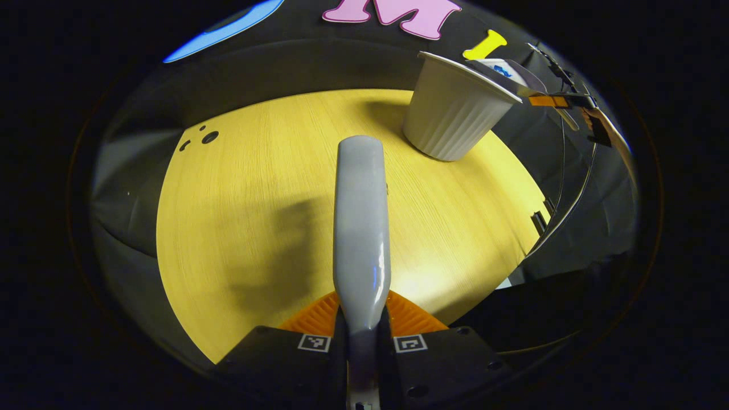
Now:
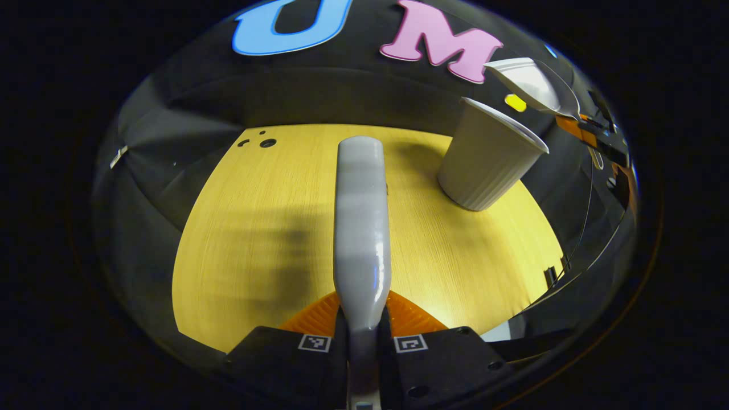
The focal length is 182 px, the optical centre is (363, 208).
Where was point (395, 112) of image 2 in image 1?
[342, 73]
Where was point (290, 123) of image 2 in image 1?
[230, 110]
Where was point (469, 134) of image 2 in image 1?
[431, 88]
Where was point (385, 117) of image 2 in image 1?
[332, 79]
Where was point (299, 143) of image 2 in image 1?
[243, 128]
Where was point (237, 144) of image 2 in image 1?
[179, 149]
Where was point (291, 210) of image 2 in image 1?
[251, 205]
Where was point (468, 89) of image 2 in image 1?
[423, 45]
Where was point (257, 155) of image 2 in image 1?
[201, 154]
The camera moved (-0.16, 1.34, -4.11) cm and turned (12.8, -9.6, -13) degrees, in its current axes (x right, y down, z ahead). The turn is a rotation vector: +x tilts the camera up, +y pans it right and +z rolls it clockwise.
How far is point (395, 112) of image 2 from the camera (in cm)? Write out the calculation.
Match in image 1: (342, 73)
Lens distortion: too large to triangulate
Estimated depth ≈ 53.1 cm
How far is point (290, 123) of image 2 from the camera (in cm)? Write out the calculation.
Match in image 1: (230, 110)
Lens distortion: too large to triangulate
Estimated depth ≈ 52.8 cm
